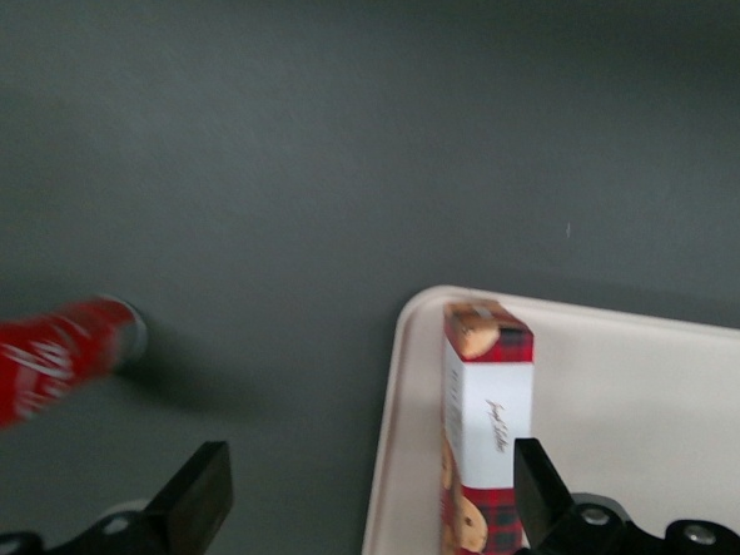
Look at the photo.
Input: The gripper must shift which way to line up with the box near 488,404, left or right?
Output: right
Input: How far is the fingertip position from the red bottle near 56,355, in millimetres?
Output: 196 mm
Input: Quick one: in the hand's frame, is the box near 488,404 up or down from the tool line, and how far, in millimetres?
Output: 24 mm down
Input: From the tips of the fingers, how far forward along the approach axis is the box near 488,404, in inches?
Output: 3.4 in
